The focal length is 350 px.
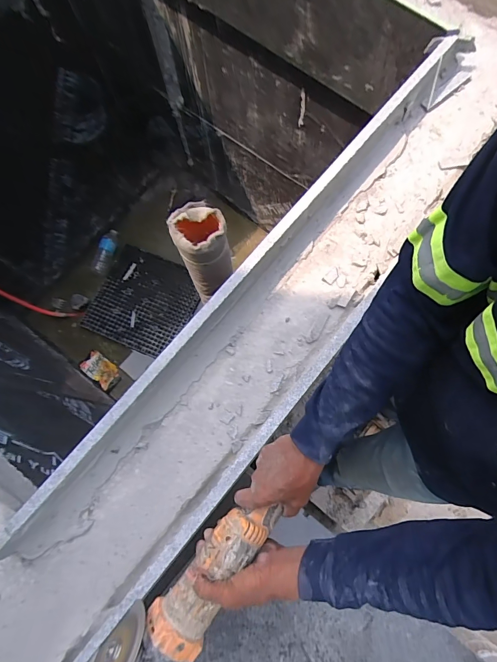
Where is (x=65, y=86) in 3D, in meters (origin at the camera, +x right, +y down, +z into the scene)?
(-0.610, -0.818, 1.307)

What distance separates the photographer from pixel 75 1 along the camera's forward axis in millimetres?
1169

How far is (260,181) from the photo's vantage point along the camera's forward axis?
5.148ft

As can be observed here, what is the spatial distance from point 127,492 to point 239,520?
20.2 centimetres

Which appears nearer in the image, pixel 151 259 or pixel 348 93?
pixel 348 93

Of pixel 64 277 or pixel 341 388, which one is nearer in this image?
pixel 341 388

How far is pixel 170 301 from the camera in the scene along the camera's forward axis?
69.31 inches

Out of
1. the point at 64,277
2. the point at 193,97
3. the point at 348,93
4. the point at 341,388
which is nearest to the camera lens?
the point at 341,388

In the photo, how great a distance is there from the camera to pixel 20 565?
52.4 centimetres

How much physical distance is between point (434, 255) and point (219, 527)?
412 millimetres

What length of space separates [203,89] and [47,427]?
1.238 m

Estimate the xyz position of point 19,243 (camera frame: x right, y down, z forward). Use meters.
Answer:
(-0.919, -0.343, 1.524)

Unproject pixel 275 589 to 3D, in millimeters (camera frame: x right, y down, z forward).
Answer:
(34, 318, 404)

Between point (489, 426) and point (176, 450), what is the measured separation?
43.9 cm

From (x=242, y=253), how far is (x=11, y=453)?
4.666ft

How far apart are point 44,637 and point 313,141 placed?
134.5 cm

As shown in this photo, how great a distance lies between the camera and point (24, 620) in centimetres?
49.9

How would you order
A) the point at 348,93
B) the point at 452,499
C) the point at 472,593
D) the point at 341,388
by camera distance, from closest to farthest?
the point at 472,593 < the point at 341,388 < the point at 452,499 < the point at 348,93

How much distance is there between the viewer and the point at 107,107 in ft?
4.812

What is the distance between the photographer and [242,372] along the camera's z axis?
594 mm

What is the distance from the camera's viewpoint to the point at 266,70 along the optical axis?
108.7 cm

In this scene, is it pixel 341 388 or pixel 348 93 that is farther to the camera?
pixel 348 93

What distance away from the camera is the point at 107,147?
1575 mm
